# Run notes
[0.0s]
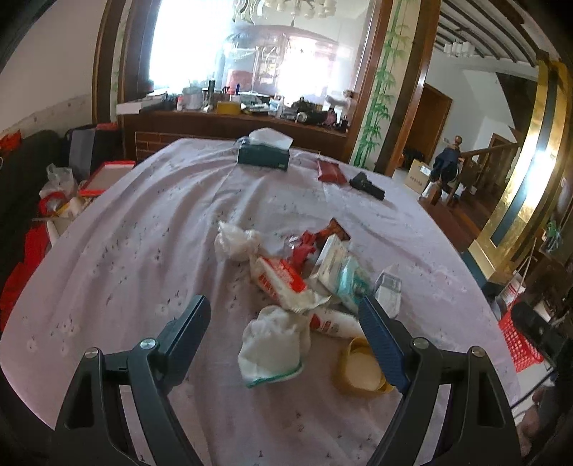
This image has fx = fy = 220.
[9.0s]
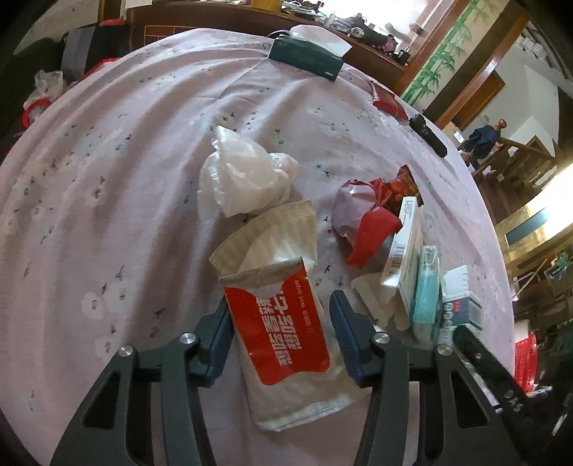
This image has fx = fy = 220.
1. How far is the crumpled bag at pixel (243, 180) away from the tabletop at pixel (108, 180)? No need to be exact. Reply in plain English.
Straight-line distance, the crumpled bag at pixel (243, 180) to the tabletop at pixel (108, 180): 123 mm.
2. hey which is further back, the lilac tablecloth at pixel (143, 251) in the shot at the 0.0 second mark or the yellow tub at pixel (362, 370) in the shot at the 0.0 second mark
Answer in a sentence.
As for the lilac tablecloth at pixel (143, 251) in the shot at the 0.0 second mark and the yellow tub at pixel (362, 370) in the shot at the 0.0 second mark, the farther away is the lilac tablecloth.
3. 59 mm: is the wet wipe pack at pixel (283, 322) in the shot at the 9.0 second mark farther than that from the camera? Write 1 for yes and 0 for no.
1
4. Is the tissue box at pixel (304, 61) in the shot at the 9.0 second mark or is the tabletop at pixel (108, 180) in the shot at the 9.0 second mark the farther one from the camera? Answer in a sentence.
Of the tissue box at pixel (304, 61) in the shot at the 9.0 second mark and the tabletop at pixel (108, 180) in the shot at the 9.0 second mark, the more remote from the camera is the tissue box.
